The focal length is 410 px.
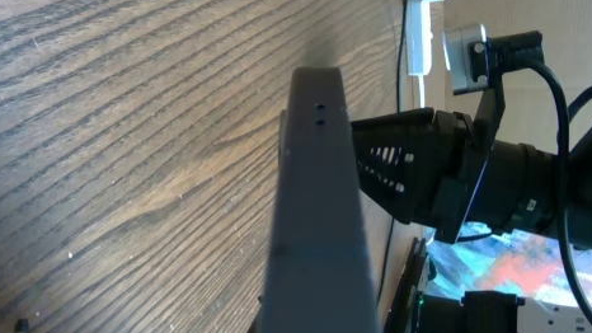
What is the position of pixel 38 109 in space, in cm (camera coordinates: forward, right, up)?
(13.0, -7.9, 1.7)

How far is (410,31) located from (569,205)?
38.0cm

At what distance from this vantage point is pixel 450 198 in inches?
9.79

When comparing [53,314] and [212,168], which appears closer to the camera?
[53,314]

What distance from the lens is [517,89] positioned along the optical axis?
35.63 inches

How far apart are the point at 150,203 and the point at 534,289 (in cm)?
115.0

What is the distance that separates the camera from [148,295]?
0.173 meters

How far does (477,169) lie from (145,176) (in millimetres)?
182

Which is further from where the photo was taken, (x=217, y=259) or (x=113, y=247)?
(x=217, y=259)

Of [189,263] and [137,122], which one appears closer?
[137,122]

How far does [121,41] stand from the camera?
0.155m

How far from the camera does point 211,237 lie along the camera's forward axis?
208mm

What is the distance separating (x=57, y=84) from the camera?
135 millimetres

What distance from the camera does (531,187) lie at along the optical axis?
252 millimetres

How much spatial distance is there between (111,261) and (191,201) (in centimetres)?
4.7

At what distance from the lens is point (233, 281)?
227mm

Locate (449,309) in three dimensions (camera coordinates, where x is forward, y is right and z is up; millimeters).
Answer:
(545, 207, -193)
